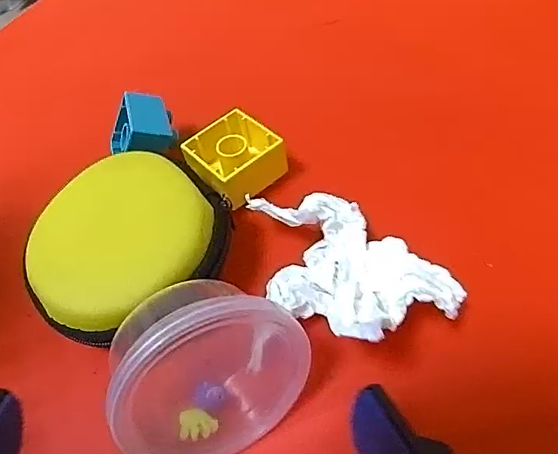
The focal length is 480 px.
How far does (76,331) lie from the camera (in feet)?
0.477

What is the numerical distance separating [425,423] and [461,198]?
0.096 m

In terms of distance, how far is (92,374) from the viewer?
16.1 cm

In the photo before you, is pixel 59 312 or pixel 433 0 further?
pixel 433 0

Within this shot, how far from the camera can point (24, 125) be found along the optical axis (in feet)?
0.864

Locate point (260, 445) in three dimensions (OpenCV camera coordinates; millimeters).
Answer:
(-4, 70, 142)

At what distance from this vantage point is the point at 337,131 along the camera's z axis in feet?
0.732

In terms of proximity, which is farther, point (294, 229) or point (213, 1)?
point (213, 1)

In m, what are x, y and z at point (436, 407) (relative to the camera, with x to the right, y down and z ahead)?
(0.054, 0.057, 0.143)

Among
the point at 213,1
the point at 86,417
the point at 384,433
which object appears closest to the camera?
the point at 384,433

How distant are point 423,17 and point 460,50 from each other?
0.139 feet

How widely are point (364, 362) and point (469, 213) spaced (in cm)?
7.9

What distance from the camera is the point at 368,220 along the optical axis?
0.191 metres

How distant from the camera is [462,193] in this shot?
194 mm

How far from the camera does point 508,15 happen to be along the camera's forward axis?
279 millimetres

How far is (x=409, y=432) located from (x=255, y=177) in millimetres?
126

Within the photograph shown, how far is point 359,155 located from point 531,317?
0.102 metres

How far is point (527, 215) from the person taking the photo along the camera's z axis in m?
0.184

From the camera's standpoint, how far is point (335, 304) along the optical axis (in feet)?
0.493

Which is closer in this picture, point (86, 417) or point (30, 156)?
point (86, 417)

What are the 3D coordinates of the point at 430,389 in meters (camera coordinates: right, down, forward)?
(0.053, 0.052, 0.147)

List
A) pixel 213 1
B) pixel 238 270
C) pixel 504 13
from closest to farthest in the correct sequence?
1. pixel 238 270
2. pixel 504 13
3. pixel 213 1

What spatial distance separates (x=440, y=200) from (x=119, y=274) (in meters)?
0.132
